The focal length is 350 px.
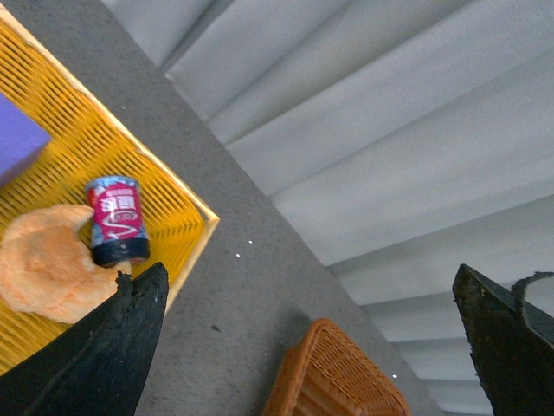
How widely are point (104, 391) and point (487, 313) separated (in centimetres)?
8.9

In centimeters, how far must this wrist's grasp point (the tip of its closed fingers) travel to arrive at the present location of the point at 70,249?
23.3

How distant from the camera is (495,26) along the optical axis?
290 millimetres

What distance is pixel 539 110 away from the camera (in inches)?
13.08

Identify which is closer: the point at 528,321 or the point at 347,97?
the point at 528,321

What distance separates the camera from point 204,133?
1.611 feet

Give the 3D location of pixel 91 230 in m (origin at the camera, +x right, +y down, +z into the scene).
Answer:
(-0.163, 0.016, 0.301)

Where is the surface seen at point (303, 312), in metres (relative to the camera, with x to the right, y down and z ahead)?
(0.041, 0.153, 0.532)

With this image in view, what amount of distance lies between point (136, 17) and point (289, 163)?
266 millimetres

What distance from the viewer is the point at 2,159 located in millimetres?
237

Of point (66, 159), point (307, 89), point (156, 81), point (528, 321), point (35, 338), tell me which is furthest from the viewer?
point (156, 81)

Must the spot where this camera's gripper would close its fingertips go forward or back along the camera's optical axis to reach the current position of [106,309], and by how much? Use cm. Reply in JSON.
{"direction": "back", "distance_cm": 2.6}

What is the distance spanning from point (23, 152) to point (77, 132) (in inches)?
3.11

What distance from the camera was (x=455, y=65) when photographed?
1.052 feet

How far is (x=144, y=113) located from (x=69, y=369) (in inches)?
16.18

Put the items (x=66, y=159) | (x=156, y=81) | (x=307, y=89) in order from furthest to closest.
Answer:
1. (x=156, y=81)
2. (x=307, y=89)
3. (x=66, y=159)

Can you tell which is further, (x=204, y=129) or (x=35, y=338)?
(x=204, y=129)

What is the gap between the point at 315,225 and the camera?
544 mm

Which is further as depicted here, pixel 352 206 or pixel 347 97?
pixel 352 206

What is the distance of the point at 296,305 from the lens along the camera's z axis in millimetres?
525

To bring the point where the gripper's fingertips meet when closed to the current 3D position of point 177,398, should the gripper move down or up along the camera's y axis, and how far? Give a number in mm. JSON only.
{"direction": "down", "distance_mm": 169}

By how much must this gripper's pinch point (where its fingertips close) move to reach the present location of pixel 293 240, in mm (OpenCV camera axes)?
(17, 26, 466)

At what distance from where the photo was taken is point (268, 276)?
19.67 inches

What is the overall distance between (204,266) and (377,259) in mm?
289

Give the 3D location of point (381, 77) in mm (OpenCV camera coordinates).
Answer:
(106, -137, 349)

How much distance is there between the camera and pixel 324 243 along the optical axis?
56.1 centimetres

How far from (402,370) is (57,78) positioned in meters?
0.741
